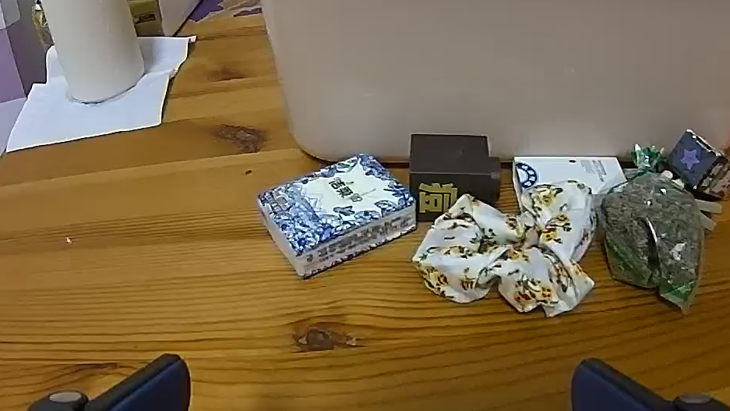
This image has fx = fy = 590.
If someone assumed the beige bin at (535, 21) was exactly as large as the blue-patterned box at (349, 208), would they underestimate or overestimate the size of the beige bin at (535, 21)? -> Underestimate
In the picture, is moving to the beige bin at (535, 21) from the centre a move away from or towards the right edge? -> Towards
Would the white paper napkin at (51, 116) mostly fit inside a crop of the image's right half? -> No
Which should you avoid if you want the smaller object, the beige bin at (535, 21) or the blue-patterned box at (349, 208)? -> The beige bin
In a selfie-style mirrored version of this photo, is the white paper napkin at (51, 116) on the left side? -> No
